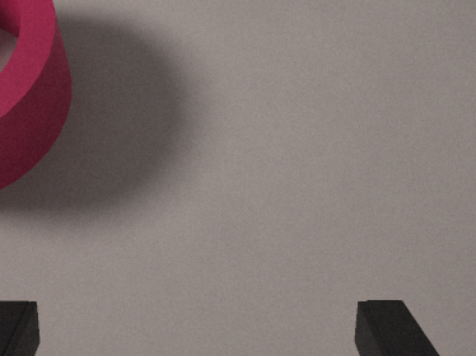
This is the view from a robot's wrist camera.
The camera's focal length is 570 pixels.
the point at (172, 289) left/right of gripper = Left
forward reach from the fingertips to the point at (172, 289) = 3.5 in
